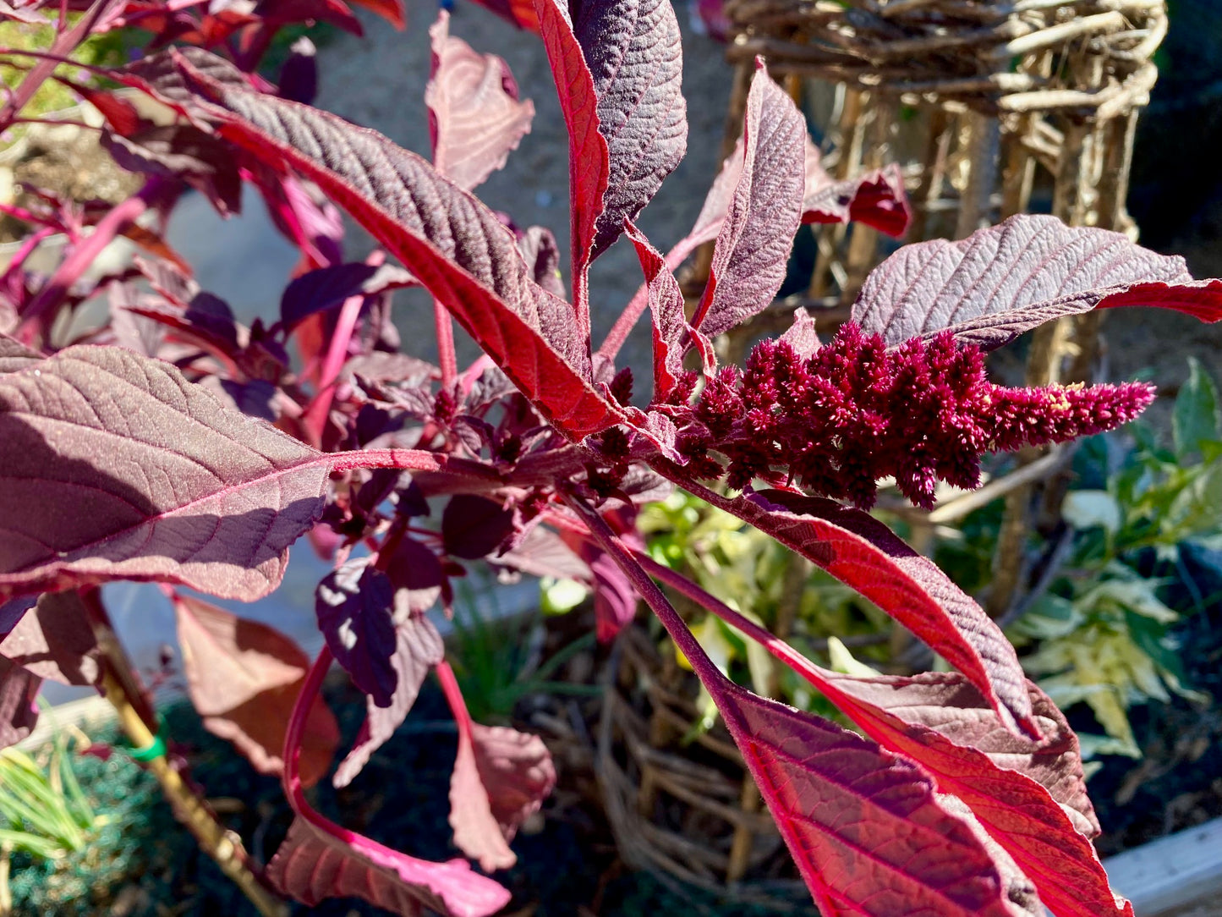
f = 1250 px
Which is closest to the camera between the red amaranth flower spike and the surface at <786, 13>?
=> Should be the red amaranth flower spike.
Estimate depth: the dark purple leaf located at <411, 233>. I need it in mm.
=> Roughly 265mm from the viewpoint.
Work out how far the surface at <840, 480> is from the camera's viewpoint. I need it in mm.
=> About 306mm from the camera.
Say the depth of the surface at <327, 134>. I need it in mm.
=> About 270mm from the camera.
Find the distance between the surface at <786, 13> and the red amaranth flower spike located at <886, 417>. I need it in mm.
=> That's roughly 209mm.
